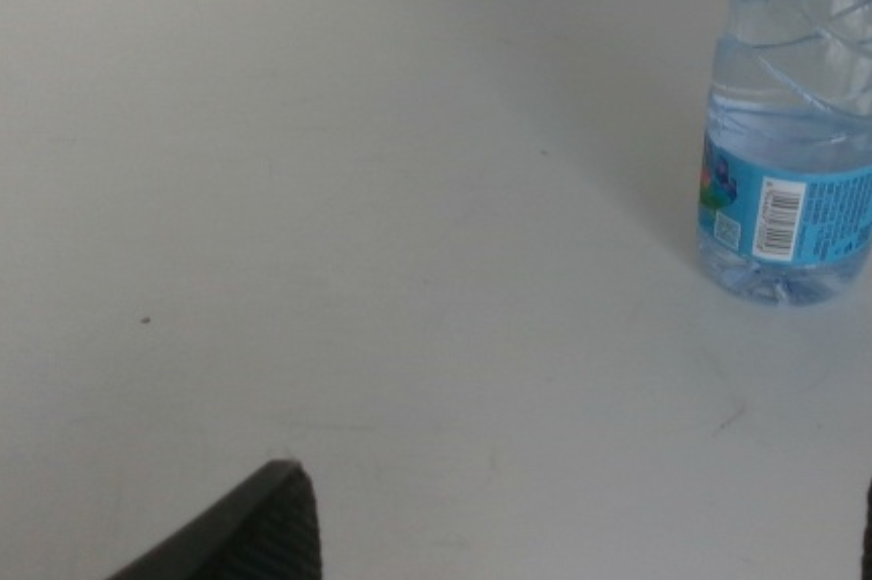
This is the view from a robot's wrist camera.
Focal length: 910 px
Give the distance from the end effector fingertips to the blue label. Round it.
8 inches

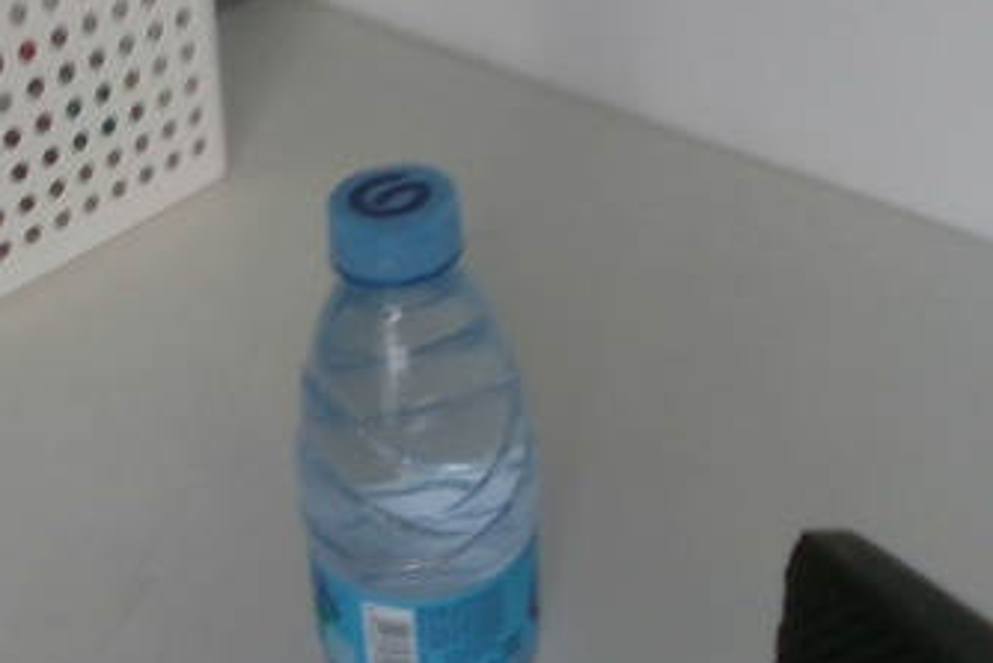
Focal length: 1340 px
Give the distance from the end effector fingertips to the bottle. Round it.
9 inches

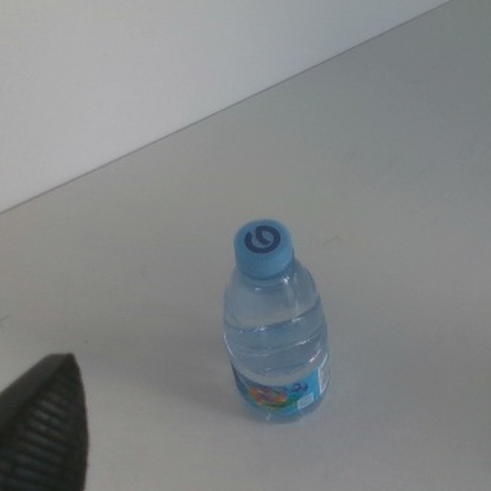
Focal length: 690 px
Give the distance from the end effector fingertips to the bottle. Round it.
11 inches

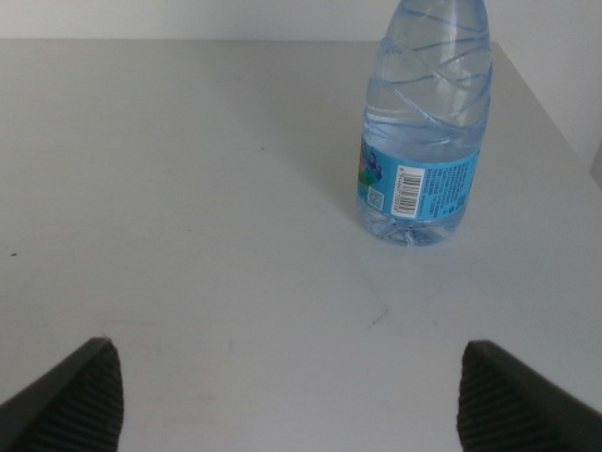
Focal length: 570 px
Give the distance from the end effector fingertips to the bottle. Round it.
8 inches

